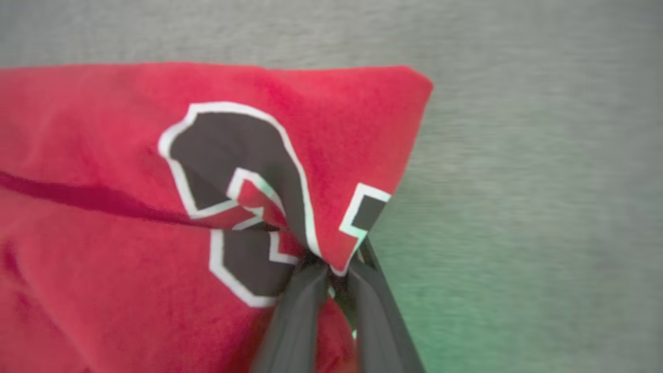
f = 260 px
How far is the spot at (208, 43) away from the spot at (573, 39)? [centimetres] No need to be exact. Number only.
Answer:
19
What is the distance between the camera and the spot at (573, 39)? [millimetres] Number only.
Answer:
118
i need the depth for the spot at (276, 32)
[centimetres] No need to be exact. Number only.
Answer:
13
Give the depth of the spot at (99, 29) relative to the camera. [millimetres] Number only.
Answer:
150
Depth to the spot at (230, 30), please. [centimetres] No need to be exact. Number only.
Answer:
14
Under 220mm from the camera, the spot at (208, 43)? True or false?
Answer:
True
